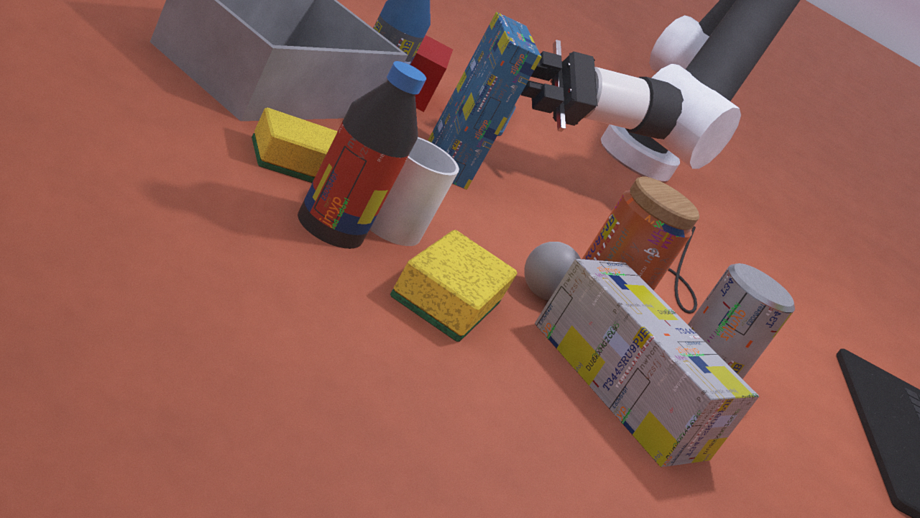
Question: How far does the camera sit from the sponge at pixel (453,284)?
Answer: 907 millimetres

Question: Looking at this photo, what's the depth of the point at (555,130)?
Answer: 1538 millimetres

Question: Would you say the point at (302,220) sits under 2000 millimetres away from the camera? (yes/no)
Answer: yes

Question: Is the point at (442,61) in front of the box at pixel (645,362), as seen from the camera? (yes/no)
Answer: no

